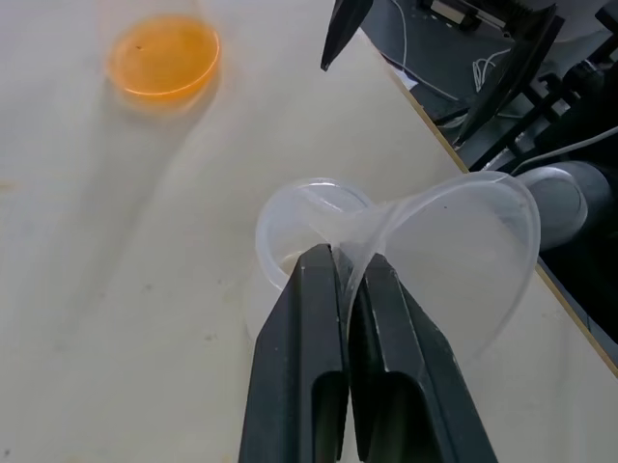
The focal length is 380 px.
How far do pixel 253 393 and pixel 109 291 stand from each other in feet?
0.799

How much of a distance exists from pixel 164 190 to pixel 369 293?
26.5 cm

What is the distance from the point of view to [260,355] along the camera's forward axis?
0.063 metres

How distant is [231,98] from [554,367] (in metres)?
0.333

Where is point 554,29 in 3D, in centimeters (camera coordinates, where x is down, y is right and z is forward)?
(-9.5, 11.4, 17.3)

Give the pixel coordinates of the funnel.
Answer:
(463, 251)

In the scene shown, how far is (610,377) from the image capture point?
0.867 ft

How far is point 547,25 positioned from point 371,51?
0.218m

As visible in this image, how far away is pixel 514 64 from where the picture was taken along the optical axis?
184mm

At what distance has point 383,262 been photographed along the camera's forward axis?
7.7 centimetres

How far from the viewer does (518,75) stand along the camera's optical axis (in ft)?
0.608

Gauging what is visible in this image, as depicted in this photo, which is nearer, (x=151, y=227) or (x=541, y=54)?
(x=541, y=54)

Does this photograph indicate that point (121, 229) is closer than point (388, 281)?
No

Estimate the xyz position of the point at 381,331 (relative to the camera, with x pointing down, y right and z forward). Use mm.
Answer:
(16, 12, 64)

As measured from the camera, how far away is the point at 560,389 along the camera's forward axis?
10.32 inches

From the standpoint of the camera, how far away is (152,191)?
0.982ft

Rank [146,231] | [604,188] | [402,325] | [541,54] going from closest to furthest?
[402,325] → [541,54] → [146,231] → [604,188]

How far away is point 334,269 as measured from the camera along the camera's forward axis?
2.94 inches
